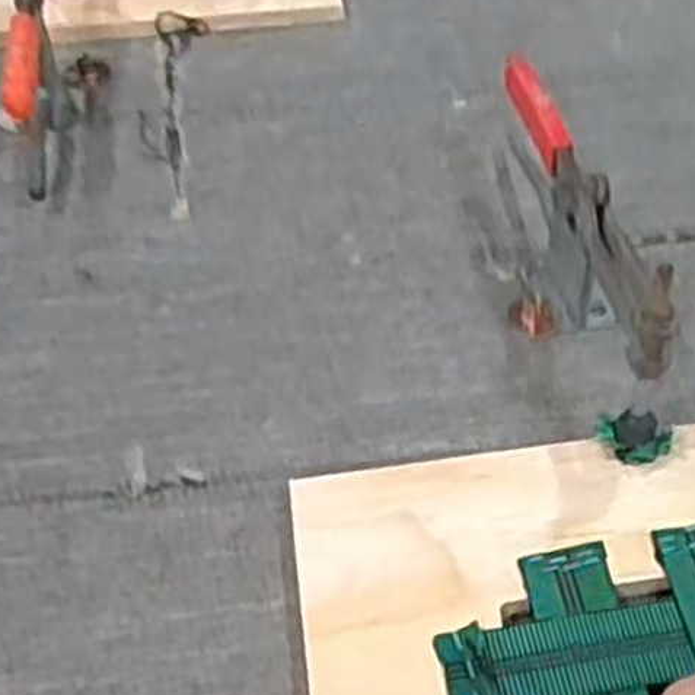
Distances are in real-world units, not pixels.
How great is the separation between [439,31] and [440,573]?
0.53m

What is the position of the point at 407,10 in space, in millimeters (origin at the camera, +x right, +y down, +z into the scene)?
(52, -272, 987)

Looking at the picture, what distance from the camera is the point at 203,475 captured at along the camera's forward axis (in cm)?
64.4

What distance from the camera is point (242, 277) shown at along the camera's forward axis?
0.76m

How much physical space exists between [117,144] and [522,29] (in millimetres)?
337

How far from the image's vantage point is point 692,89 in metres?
0.89

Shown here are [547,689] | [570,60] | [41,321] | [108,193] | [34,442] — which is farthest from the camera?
[570,60]

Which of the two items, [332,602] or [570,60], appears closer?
[332,602]

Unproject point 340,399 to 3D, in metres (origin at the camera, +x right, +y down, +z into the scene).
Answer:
(-0.004, 0.032, 0.683)

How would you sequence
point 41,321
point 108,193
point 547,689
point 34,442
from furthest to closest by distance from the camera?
point 108,193 > point 41,321 > point 34,442 > point 547,689

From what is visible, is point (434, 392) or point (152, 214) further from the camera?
point (152, 214)

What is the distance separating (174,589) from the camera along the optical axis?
59.5 cm

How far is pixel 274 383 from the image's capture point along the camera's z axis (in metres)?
0.69

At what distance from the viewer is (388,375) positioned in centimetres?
69.7

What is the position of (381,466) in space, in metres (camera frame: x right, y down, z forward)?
(0.019, 0.067, 0.639)

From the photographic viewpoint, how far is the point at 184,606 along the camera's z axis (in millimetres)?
588

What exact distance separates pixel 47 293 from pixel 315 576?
290 millimetres

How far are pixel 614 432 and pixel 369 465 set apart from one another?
139 mm

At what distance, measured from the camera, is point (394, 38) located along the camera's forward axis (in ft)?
3.15

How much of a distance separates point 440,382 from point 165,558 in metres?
0.20

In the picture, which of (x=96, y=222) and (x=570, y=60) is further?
(x=570, y=60)

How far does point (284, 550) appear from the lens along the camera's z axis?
60.9 centimetres

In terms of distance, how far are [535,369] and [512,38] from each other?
0.36 metres
